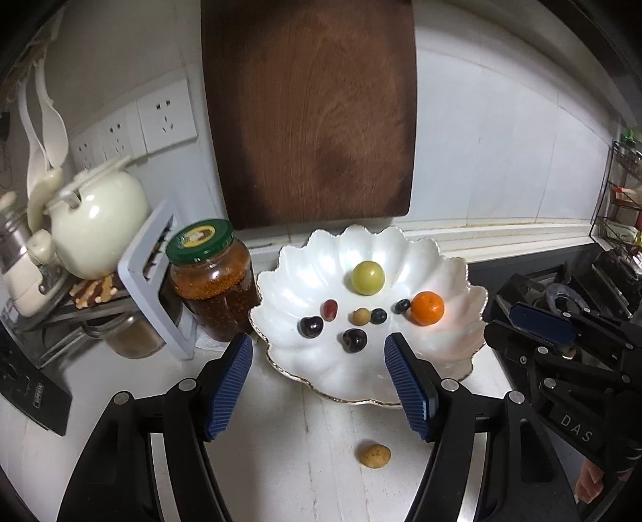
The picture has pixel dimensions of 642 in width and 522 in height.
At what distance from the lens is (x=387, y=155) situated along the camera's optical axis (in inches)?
11.59

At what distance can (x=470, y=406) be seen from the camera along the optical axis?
0.198 feet

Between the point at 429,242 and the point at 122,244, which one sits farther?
the point at 429,242

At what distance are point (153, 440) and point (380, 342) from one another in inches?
12.34

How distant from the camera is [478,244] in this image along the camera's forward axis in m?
0.433

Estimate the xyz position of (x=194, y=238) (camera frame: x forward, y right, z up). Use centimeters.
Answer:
(24.4, -13.5, 3.7)

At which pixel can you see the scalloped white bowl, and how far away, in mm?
[454,353], 237 mm

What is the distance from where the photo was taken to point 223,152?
0.893 ft

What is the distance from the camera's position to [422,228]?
16.36 inches

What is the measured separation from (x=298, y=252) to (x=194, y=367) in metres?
0.220

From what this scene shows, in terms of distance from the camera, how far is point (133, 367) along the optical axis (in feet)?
0.901

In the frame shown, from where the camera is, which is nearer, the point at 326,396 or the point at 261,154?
the point at 326,396

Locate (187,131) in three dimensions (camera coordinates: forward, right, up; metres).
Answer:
(0.261, -0.179, 0.193)

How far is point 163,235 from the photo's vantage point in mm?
286

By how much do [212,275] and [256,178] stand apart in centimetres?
14.3

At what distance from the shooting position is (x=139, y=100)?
0.699 feet

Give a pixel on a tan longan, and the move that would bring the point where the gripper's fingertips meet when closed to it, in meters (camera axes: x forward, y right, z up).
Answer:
[374, 455], offset (0.044, 0.051, -0.130)

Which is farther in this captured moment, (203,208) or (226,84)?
(203,208)

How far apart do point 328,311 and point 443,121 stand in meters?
0.336
